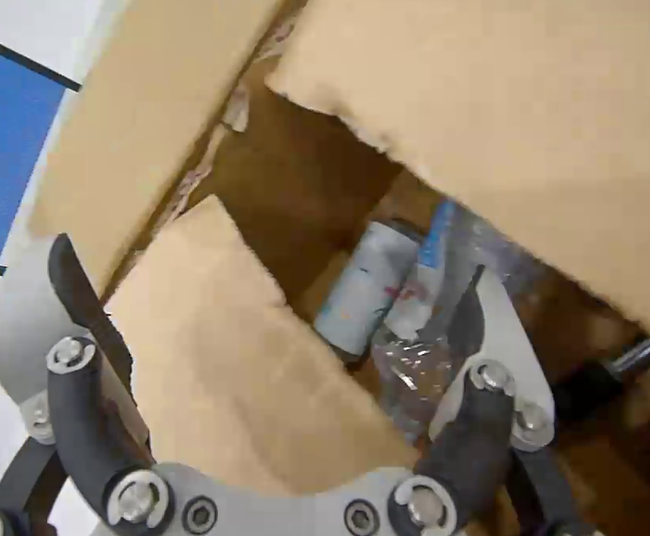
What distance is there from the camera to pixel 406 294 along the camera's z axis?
0.275 metres

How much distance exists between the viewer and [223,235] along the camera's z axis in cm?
18.1

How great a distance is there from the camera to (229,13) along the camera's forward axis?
0.172 m

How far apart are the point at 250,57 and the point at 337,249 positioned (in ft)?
0.580

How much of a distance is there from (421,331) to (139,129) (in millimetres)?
214

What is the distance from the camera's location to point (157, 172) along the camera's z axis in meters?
0.186

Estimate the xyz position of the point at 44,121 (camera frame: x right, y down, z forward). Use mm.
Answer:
(-1793, -942, 2161)

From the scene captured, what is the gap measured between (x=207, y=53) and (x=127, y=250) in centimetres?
10.9

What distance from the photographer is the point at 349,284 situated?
11.61 inches

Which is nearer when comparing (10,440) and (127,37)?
(127,37)

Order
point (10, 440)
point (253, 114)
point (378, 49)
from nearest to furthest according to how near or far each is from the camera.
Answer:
point (378, 49)
point (253, 114)
point (10, 440)

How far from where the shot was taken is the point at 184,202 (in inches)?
7.50

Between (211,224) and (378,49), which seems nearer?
(378,49)

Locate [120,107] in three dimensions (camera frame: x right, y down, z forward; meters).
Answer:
(-0.120, -0.095, 0.206)

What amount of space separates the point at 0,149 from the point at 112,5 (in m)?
1.154

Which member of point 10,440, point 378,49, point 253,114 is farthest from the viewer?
point 10,440

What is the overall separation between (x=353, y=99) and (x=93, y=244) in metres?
0.163

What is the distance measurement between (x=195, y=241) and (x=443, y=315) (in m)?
0.163

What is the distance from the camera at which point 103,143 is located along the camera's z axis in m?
0.211

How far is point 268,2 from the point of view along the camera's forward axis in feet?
0.531

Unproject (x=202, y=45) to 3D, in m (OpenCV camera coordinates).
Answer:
(-0.061, -0.112, 0.179)

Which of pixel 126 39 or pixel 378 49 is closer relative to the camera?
pixel 378 49

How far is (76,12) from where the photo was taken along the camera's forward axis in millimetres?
2013
